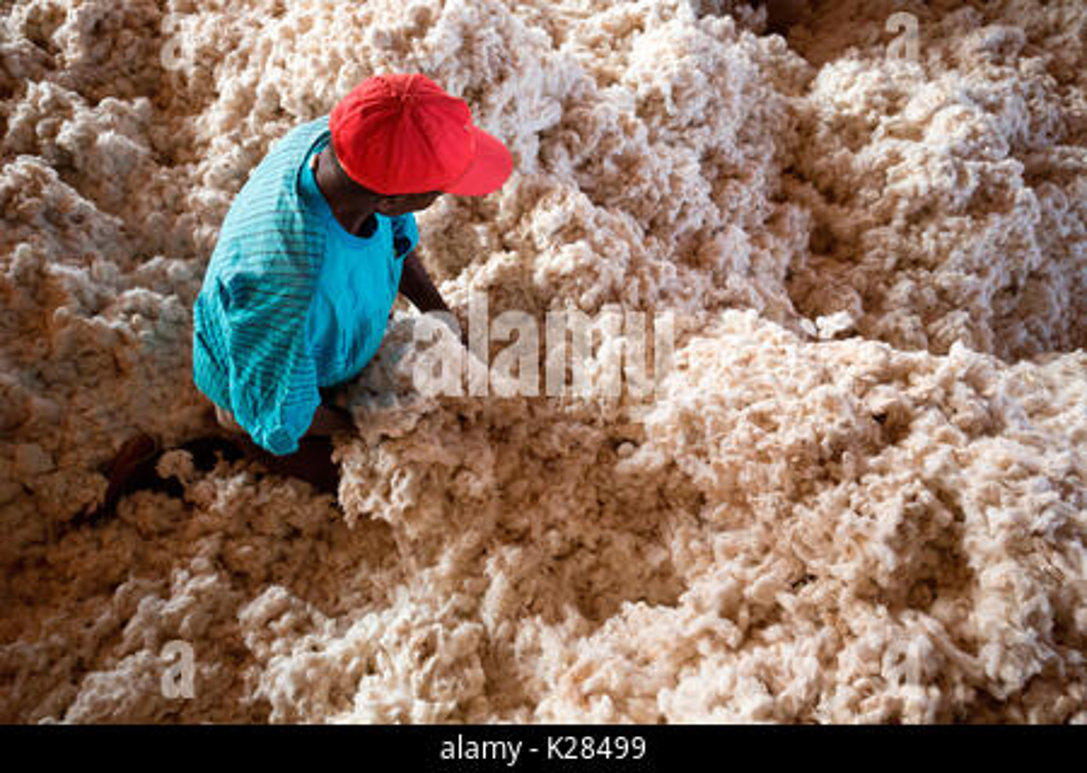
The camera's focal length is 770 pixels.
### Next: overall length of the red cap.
25.7 cm.

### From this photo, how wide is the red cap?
16.1 cm.

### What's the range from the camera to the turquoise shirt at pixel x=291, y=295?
112.9 cm.

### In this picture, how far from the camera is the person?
116.0 cm.

